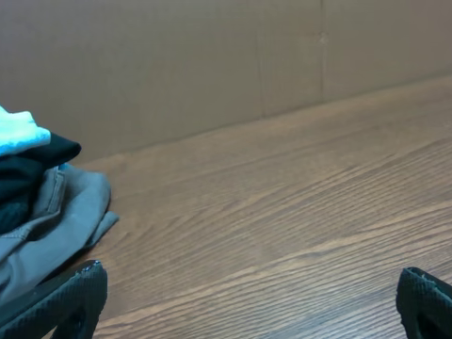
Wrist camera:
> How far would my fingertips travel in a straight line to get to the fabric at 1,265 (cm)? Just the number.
30.5
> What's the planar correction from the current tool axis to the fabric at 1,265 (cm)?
left 23.6, down 13.1
